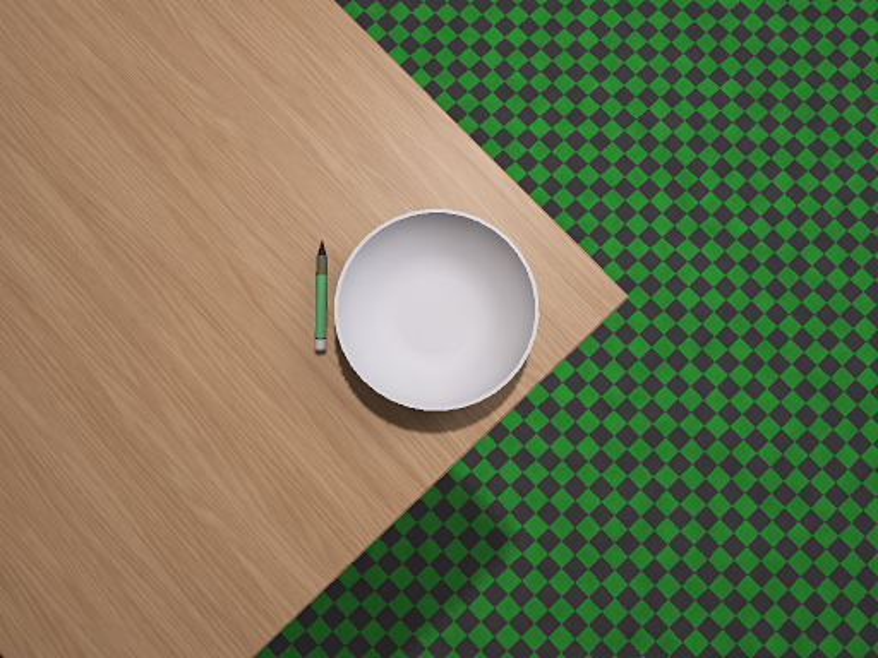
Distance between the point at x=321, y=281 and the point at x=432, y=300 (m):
0.095
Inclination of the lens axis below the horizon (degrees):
82
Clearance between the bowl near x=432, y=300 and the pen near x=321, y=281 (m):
0.026
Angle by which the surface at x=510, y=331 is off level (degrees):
42
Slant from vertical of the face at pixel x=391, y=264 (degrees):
55
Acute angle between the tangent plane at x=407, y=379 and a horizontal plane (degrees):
40
